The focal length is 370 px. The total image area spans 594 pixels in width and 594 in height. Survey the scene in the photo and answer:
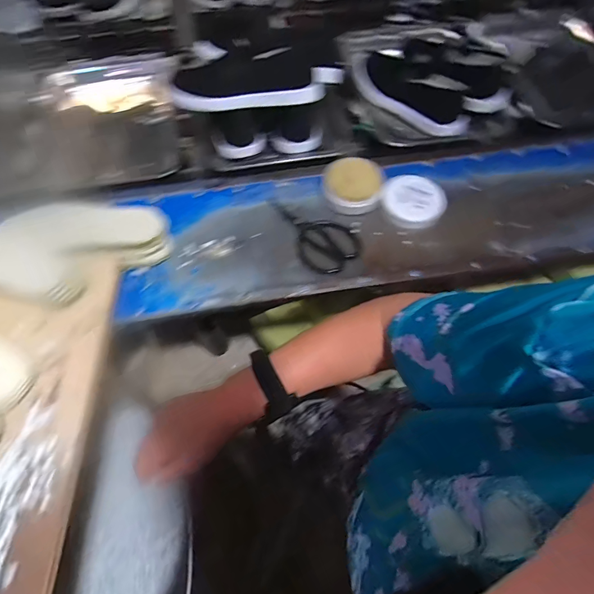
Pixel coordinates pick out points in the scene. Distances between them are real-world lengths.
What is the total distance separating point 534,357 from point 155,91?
86.5 centimetres

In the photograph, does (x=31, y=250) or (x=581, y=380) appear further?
(x=31, y=250)

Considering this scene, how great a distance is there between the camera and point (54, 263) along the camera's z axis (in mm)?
531

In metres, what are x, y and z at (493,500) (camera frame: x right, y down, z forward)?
(0.103, 0.106, 0.200)

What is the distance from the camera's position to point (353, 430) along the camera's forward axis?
1.639ft

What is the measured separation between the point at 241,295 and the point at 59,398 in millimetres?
277

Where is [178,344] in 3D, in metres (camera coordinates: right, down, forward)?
(-0.358, 0.143, 1.104)

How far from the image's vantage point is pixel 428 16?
2.840 ft

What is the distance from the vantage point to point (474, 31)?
2.833 feet

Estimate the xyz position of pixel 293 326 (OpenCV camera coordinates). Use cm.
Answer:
(-1.1, 8.1, 104.4)

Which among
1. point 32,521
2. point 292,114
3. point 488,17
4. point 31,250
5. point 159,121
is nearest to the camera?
point 32,521

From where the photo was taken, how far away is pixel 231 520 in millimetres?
892

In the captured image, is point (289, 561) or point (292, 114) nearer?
point (292, 114)

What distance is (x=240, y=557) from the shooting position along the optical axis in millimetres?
870

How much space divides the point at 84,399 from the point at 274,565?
66.3 cm

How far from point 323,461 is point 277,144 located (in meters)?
0.517

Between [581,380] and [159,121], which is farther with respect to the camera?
[159,121]

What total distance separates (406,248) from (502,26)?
76.2 centimetres

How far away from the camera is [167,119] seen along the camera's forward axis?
0.717 meters

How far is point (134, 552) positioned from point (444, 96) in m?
1.102

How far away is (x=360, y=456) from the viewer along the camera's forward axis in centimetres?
47.4

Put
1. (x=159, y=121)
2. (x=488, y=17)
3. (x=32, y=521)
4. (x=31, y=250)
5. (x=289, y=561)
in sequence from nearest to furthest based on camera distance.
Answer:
(x=32, y=521), (x=31, y=250), (x=159, y=121), (x=289, y=561), (x=488, y=17)

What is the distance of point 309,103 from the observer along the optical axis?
2.018 feet
